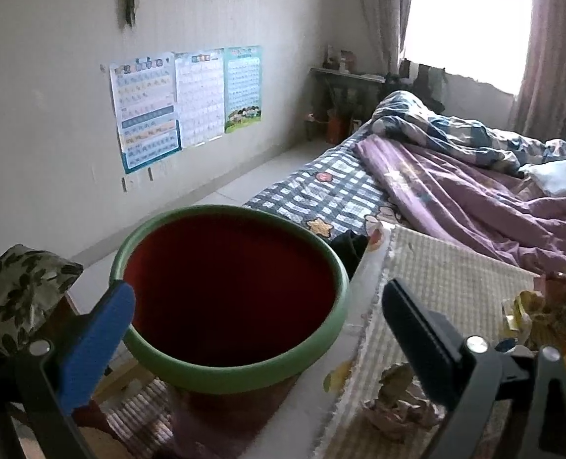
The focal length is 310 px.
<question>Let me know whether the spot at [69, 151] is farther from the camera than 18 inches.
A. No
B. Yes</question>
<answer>B. Yes</answer>
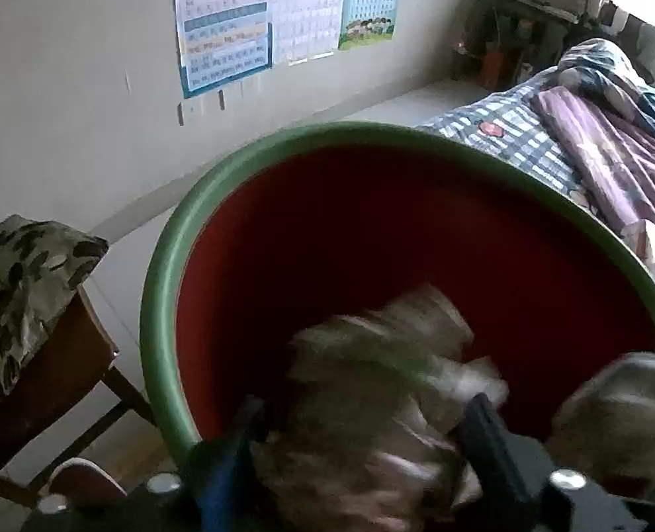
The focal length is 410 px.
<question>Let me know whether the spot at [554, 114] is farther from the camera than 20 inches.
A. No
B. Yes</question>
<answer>B. Yes</answer>
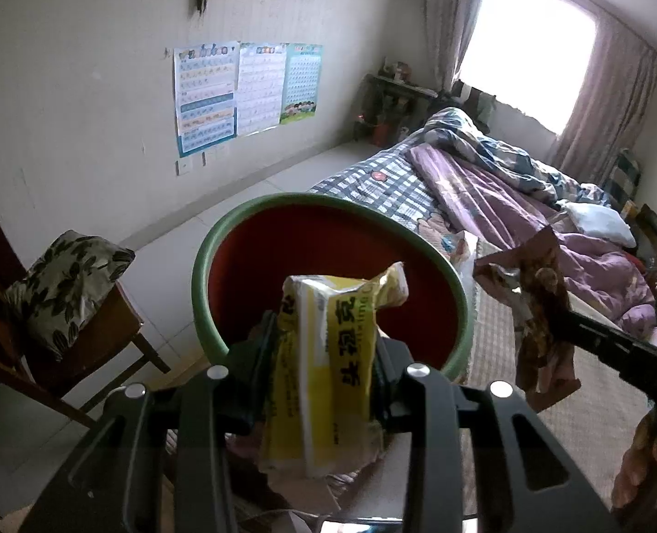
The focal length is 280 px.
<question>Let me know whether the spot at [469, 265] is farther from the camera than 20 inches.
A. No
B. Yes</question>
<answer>A. No</answer>
